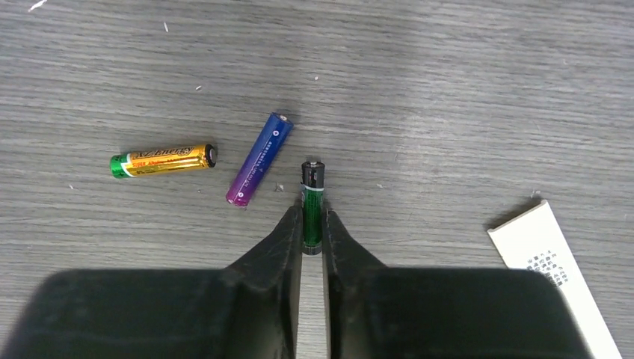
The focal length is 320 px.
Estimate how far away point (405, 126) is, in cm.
13.8
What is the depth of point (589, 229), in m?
0.16
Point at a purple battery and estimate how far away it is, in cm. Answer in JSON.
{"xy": [278, 126], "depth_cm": 12.9}
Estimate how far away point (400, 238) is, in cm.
15.7
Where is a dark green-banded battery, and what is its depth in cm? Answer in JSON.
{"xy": [313, 168], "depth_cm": 13.7}
